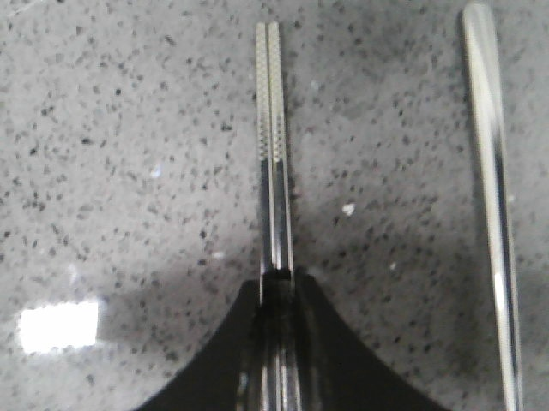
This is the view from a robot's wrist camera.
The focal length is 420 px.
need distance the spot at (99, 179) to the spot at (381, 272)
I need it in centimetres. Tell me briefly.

Close to 8.8 centimetres.

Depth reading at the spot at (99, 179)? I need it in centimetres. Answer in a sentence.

The depth is 12.4 centimetres.

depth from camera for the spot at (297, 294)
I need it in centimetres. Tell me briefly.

Looks like 10.3 centimetres.

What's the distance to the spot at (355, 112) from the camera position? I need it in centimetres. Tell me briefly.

Looks like 12.7 centimetres.

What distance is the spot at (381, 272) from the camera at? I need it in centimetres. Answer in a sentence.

The spot at (381, 272) sits about 12.8 centimetres away.

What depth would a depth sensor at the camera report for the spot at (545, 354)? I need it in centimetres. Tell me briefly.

Approximately 13.0 centimetres.

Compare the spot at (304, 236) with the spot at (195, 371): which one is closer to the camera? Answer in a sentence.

The closer one is the spot at (195, 371).

